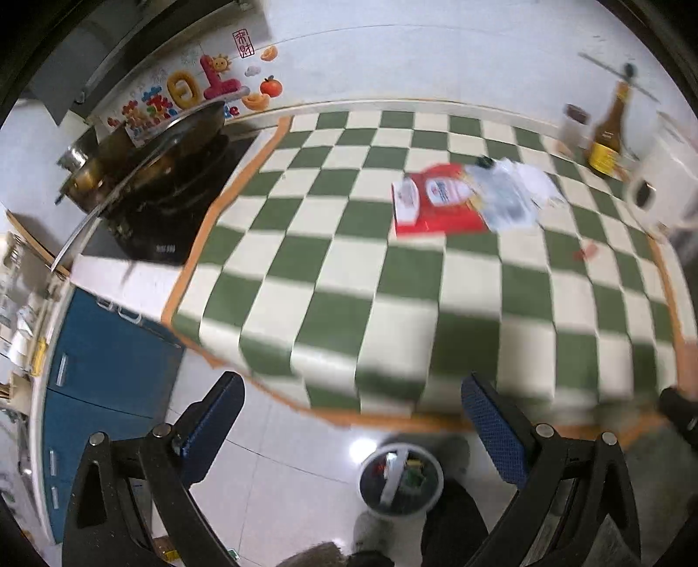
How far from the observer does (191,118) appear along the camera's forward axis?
1.624 feet

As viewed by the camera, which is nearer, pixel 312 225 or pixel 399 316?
pixel 399 316

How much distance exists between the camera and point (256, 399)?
1072mm

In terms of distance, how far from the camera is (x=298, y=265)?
36.3 centimetres

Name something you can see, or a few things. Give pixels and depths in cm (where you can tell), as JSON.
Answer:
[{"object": "brown bottle", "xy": [608, 139]}, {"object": "white trash bin", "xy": [401, 479], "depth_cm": 72.9}, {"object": "small red scrap", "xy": [586, 252]}, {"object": "green-and-white checked cloth", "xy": [392, 279], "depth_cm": 33.2}, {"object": "black stove", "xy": [173, 224], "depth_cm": 48.3}]

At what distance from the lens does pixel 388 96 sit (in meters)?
0.51

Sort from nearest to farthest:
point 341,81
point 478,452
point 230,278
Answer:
point 230,278 → point 341,81 → point 478,452

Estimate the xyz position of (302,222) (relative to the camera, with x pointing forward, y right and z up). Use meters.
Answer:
(0.405, -0.079, 0.114)

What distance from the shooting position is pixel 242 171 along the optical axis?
51.6cm

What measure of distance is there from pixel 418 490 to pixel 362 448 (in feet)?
0.97

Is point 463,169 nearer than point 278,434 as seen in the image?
Yes

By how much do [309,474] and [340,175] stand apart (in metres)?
1.04

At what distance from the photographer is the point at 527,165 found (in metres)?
0.42

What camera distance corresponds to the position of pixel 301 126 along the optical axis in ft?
1.92

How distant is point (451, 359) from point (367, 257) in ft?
0.55

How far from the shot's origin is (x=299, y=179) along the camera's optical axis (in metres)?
0.47

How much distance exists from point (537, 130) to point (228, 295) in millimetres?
761

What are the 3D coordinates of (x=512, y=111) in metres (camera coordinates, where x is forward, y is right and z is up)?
(0.450, 0.380, 0.440)
